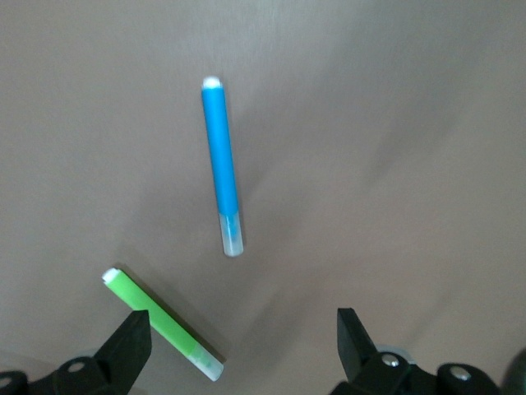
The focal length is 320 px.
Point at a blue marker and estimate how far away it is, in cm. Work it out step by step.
Location: (214, 103)
Edges: (211, 76), (233, 256)
Size in the image = sqrt((233 - 211)^2 + (256 - 76)^2) = 181 px
Physical size ≈ 13.2 cm
Distance from the camera = focal length * physical size / size in the image = 320 * 13.2 / 181 = 23.3 cm
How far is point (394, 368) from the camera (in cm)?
9.9
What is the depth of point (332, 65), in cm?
23.4
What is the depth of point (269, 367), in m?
0.289
